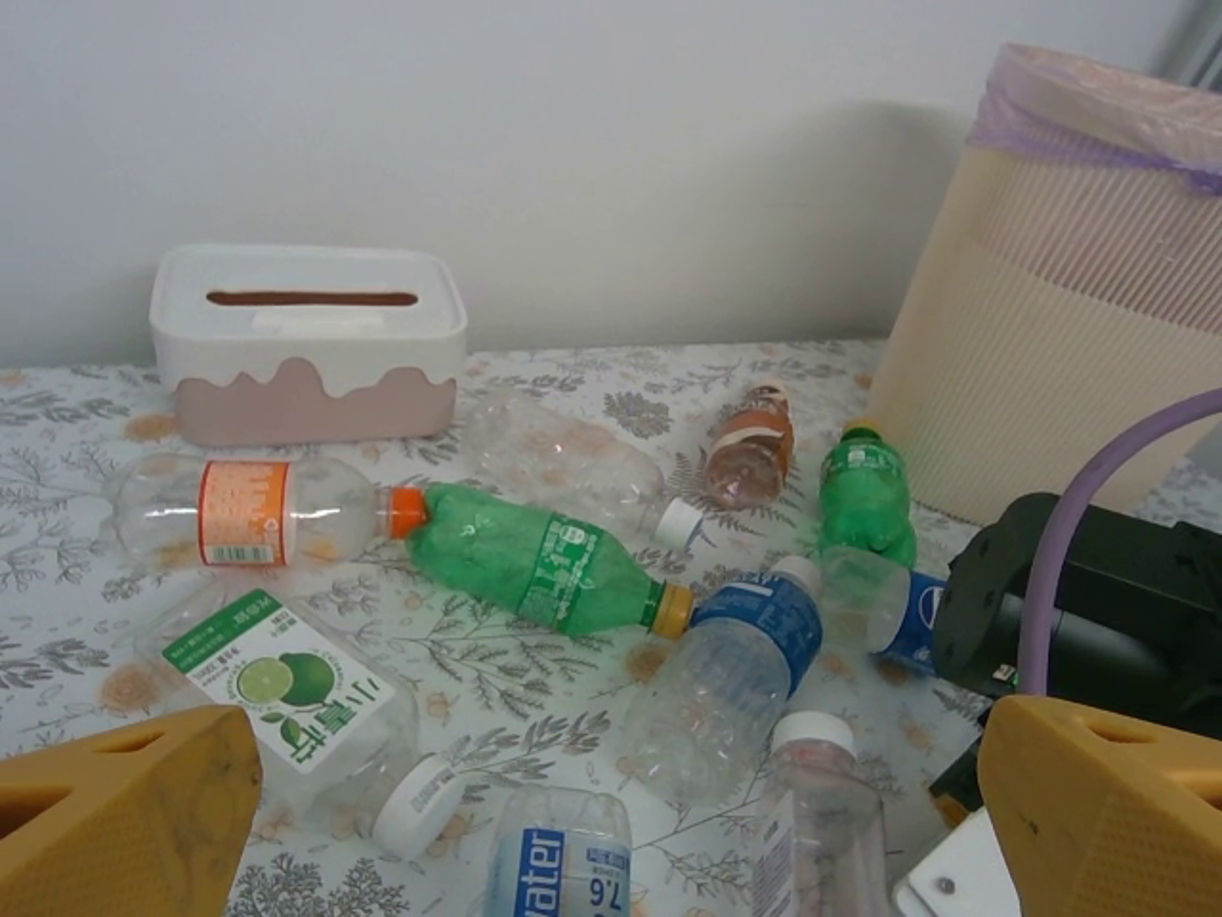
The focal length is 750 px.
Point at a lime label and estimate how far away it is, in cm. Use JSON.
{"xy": [256, 658], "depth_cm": 33.8}
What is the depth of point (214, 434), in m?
0.482
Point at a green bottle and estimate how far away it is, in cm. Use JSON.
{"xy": [545, 564], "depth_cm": 40.1}
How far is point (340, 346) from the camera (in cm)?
46.7
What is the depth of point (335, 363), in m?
0.473
